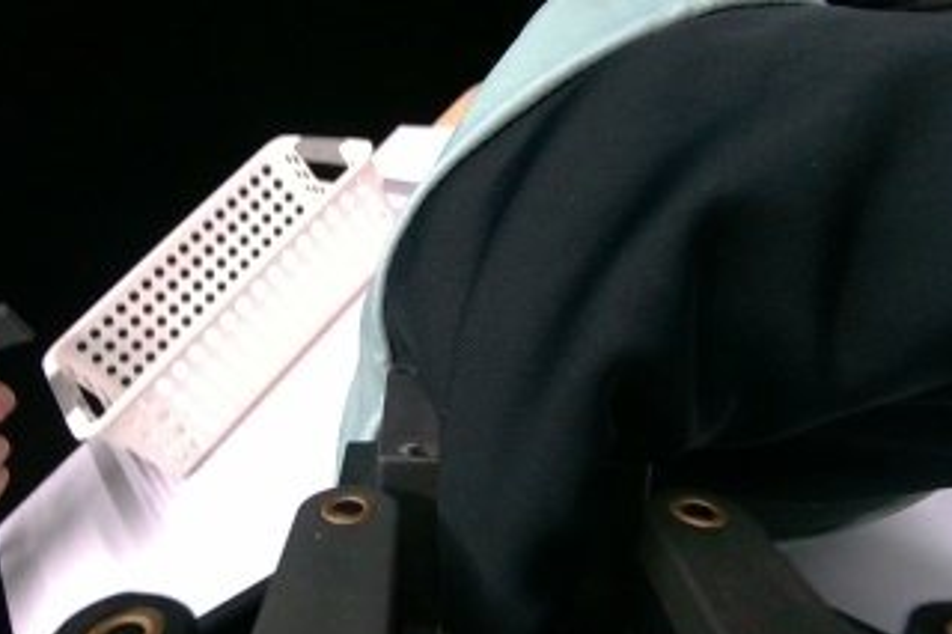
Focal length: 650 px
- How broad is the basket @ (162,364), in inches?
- Roughly 9.6 inches.
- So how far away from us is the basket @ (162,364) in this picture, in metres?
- It's roughly 0.390 metres from the lens.
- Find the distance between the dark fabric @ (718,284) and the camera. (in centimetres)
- Somewhere near 6.8 centimetres.
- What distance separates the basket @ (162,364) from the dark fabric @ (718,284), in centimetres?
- They're about 37.2 centimetres apart.
